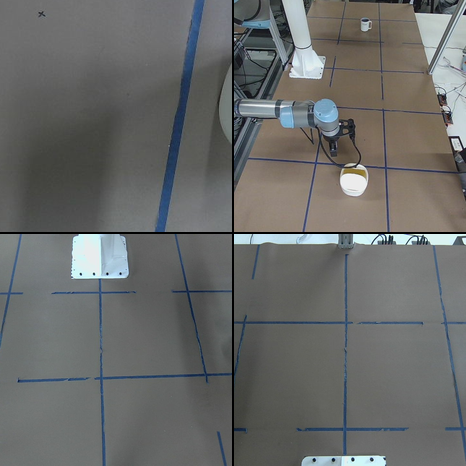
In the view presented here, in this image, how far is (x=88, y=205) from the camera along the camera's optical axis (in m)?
0.370

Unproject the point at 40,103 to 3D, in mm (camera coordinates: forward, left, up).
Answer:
(370, 83, 14)

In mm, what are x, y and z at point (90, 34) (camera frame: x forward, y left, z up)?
(362, 28, 89)

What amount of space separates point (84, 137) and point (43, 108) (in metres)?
0.056

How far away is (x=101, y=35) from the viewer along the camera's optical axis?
361 mm

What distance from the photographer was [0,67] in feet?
1.218

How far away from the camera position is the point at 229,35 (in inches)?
13.76

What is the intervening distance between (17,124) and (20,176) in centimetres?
5.8

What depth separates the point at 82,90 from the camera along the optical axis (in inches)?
14.38

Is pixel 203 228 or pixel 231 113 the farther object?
pixel 203 228

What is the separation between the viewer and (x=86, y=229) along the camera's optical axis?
1.219ft

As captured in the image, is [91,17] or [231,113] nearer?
[231,113]

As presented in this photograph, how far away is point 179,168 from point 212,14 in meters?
0.169

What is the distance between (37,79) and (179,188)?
0.195m

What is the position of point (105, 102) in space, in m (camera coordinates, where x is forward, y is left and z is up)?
(0.364, 0.011, 0.015)

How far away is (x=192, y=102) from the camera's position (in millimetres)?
356

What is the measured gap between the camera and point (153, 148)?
36.2 cm

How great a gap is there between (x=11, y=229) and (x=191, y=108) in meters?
0.239

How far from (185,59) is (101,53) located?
0.298 ft

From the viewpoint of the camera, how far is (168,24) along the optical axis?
354 mm
